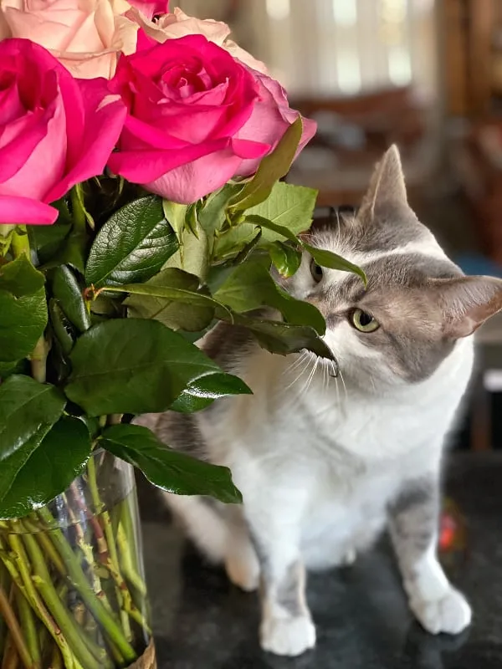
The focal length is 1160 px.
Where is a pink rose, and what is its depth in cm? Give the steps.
Position in the image: (195, 119)
Opposite edges: (125, 124), (312, 122)
Size in the image = sqrt((312 - 125)**2 + (124 - 122)**2) = 187 px
True size ~ 8.7 cm
Depth = focal length * true size / size in the image = 1160 * 8.7 / 187 = 54.0 cm
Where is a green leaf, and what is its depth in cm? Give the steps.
Position in the image: (134, 367)
Opposite edges: (72, 372), (214, 364)
Size in the image = sqrt((214 - 72)**2 + (372 - 364)**2) = 142 px
True size ~ 7.1 cm
Depth = focal length * true size / size in the image = 1160 * 7.1 / 142 = 58.0 cm
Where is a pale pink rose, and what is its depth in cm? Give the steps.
Position in the image: (194, 27)
Opposite edges: (129, 12), (264, 65)
Size in the image = sqrt((264 - 129)**2 + (65 - 12)**2) = 145 px
True size ~ 7.3 cm
Depth = focal length * true size / size in the image = 1160 * 7.3 / 145 = 58.4 cm
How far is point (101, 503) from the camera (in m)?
0.669
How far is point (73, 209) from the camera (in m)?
0.573
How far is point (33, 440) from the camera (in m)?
0.567
